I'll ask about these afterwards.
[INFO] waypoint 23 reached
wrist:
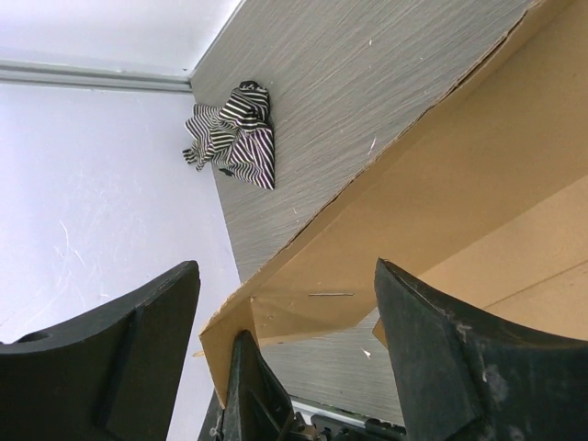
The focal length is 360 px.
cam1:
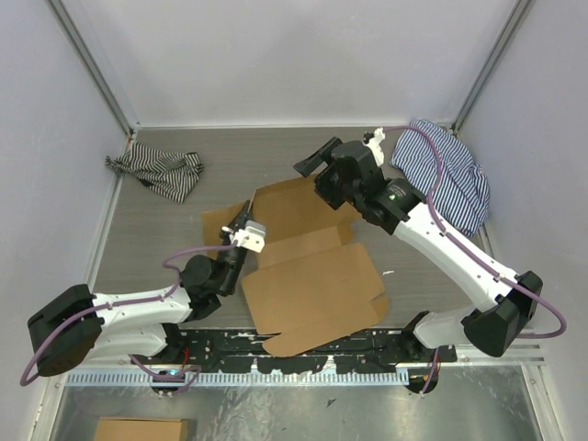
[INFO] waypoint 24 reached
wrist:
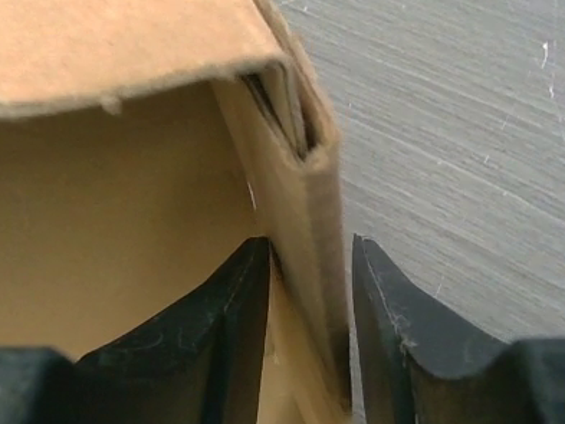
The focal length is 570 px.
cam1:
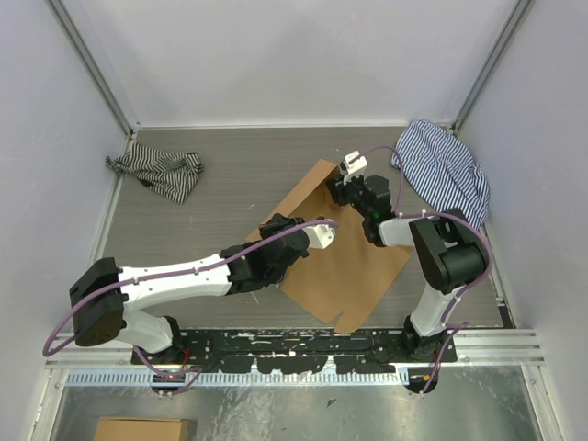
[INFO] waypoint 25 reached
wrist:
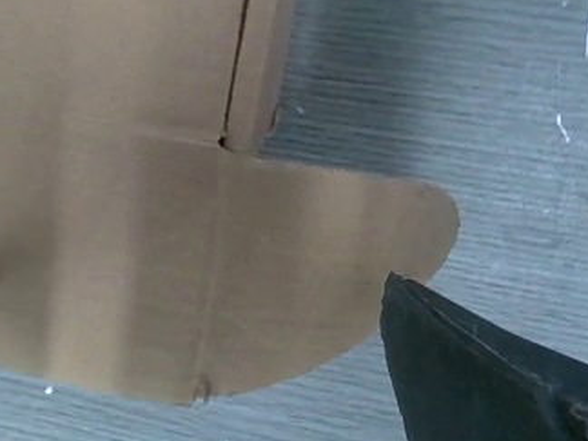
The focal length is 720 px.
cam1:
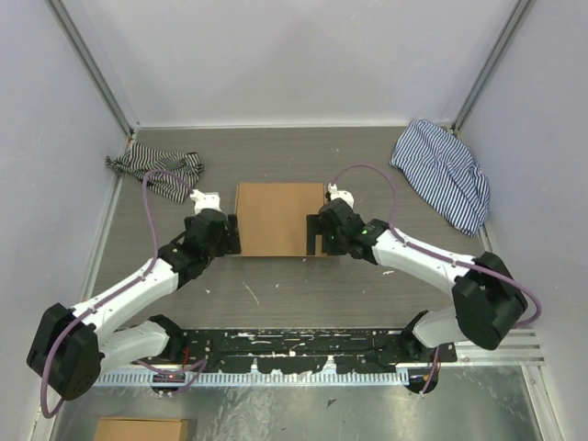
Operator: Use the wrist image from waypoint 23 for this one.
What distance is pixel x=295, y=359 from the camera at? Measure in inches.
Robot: 26.2 inches
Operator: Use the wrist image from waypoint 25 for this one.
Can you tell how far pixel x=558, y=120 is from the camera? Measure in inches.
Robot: 7.6 inches
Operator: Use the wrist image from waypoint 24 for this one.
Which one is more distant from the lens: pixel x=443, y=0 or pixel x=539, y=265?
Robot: Pixel x=443, y=0
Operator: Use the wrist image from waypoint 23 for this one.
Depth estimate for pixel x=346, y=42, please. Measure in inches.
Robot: 18.1 inches
